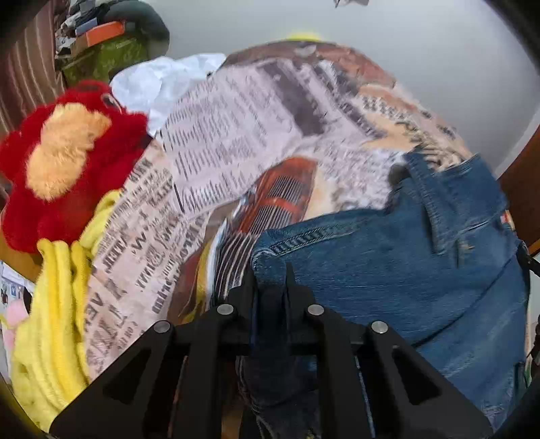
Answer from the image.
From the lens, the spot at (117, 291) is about 12.5 cm away.
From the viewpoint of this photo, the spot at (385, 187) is 20.2 cm away.
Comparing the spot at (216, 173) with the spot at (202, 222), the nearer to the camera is the spot at (202, 222).
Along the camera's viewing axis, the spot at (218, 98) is 25.6 cm out.
